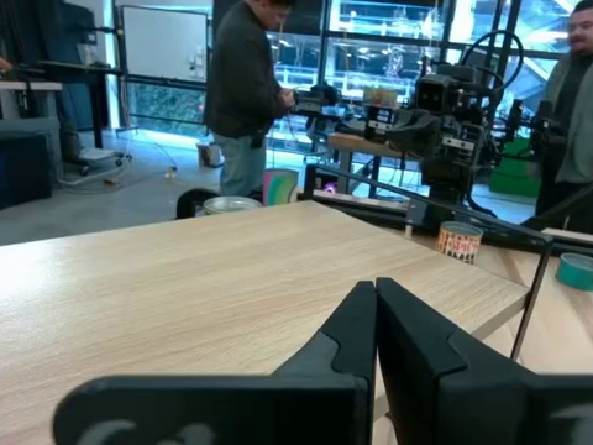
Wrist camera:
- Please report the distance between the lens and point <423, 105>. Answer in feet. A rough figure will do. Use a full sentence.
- Looking through the camera, point <423, 105> is about 2 feet away.
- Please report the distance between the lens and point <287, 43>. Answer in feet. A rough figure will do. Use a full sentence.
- Looking through the camera, point <287, 43> is about 15 feet away.
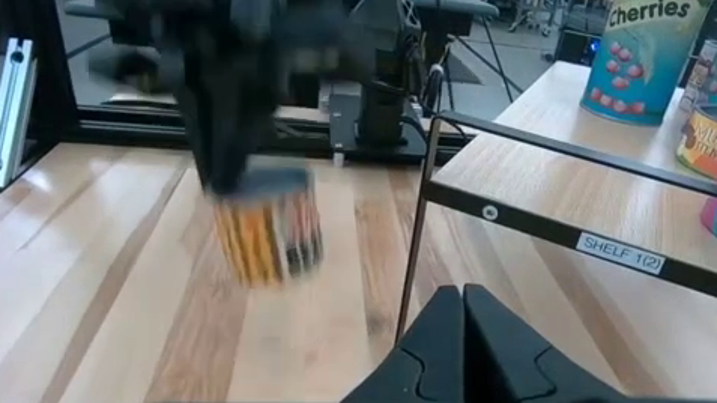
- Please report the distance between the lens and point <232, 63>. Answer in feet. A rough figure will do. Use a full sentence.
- Looking through the camera, point <232, 63> is about 1 foot away.
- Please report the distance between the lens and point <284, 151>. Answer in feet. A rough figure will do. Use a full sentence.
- Looking through the camera, point <284, 151> is about 2 feet away.
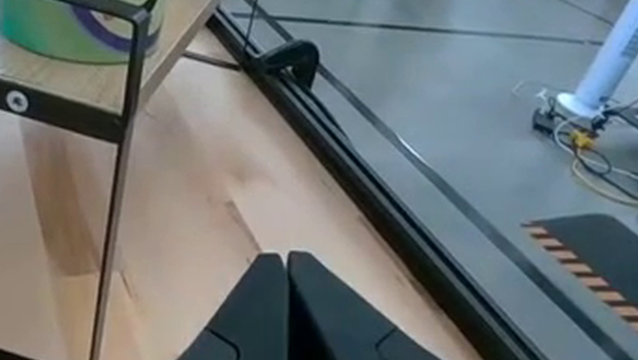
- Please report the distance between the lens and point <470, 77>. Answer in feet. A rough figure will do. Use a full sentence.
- Looking through the camera, point <470, 77> is about 10 feet away.
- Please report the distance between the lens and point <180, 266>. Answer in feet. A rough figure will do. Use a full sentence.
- Looking through the camera, point <180, 266> is about 1 foot away.
